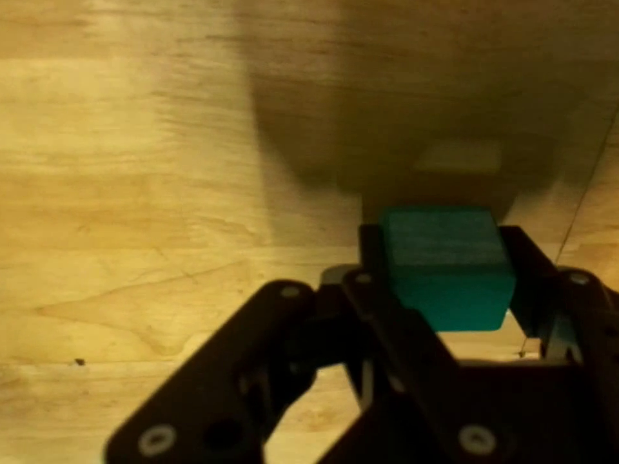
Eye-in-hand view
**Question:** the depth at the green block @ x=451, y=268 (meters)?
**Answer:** In this image, the depth of the green block @ x=451, y=268 is roughly 0.132 meters.

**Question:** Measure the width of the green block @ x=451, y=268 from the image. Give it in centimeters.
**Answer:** The physical width of the green block @ x=451, y=268 comes out to 3.5 centimeters.

